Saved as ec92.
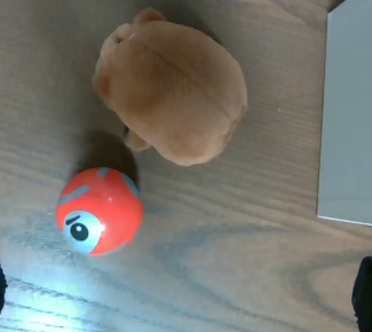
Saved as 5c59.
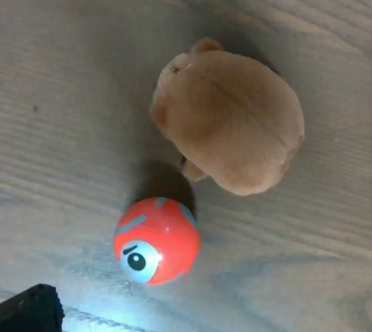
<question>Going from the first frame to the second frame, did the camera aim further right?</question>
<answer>no</answer>
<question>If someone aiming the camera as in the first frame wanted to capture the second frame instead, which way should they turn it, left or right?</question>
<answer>left</answer>
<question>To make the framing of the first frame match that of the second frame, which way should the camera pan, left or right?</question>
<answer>left</answer>
